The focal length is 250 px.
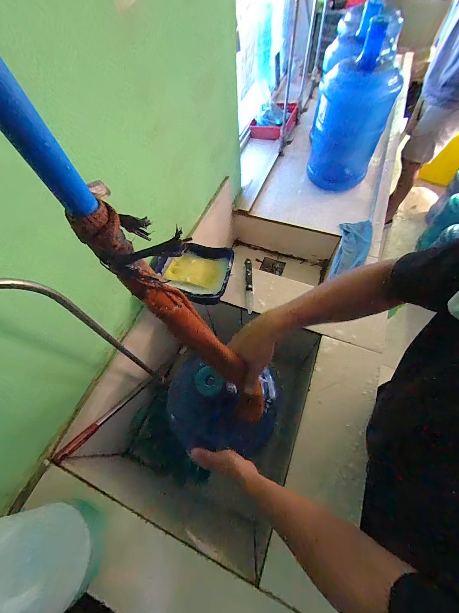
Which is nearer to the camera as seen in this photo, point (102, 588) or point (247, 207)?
point (102, 588)

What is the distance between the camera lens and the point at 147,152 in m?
1.051

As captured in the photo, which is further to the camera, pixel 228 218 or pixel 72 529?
pixel 228 218

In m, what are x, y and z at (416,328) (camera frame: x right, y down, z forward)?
(0.443, 0.052, 0.593)

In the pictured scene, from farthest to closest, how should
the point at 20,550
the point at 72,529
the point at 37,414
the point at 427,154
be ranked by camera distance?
the point at 427,154 → the point at 37,414 → the point at 72,529 → the point at 20,550

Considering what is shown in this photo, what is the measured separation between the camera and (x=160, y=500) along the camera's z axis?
0.613 meters

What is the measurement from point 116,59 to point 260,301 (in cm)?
81.1

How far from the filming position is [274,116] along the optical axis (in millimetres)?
1386

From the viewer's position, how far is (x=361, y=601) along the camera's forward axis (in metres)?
0.274

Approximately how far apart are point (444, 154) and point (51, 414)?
115.76 inches

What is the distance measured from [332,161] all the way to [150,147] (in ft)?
2.575

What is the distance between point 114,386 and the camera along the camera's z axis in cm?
69.4

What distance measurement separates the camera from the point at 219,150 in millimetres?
1092

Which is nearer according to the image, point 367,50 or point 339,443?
point 339,443

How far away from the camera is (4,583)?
297mm

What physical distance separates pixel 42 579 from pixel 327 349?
613 mm

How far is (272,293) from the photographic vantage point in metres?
0.704

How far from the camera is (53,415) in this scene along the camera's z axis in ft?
1.764

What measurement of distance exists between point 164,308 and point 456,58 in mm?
1909

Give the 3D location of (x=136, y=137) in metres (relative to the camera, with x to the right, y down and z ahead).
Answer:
(-0.369, -0.669, 0.995)

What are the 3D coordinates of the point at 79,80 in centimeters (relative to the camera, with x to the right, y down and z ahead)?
(-47.6, -71.9, 79.6)

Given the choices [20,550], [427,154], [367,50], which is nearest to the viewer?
[20,550]

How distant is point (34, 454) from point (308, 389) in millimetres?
594
